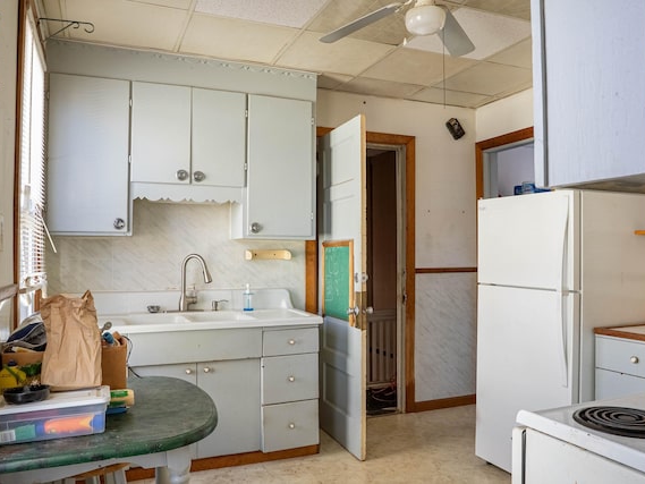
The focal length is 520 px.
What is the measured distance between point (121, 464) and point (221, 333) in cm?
155

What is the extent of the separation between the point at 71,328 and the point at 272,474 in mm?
1900

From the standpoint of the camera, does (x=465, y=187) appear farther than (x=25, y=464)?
Yes

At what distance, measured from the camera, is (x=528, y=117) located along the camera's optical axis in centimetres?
388

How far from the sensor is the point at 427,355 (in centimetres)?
418

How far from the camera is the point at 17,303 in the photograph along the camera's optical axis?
1896 millimetres

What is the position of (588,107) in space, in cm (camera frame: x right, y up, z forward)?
(46, 24, 91)

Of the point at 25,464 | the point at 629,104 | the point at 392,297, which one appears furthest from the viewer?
the point at 392,297

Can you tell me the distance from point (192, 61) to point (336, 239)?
1436 millimetres

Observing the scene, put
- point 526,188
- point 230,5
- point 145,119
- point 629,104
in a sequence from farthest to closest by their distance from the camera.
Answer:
point 526,188 > point 145,119 > point 230,5 > point 629,104

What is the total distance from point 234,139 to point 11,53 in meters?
1.72

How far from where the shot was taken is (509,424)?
2.87 meters

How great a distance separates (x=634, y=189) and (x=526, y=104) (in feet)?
10.1

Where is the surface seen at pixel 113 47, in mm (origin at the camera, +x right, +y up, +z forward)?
(-1206, 1128, 3043)

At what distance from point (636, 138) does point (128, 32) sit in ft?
8.98

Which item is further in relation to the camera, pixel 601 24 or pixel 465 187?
pixel 465 187

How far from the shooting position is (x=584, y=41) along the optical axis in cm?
92

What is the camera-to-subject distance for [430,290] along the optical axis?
13.8 feet

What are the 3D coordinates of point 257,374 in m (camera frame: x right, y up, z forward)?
(-0.38, -0.78, 3.08)

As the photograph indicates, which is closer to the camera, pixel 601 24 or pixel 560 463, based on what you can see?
pixel 601 24

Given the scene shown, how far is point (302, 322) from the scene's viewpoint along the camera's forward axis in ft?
10.4

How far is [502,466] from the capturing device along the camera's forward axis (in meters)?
2.91

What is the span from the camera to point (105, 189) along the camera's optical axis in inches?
119
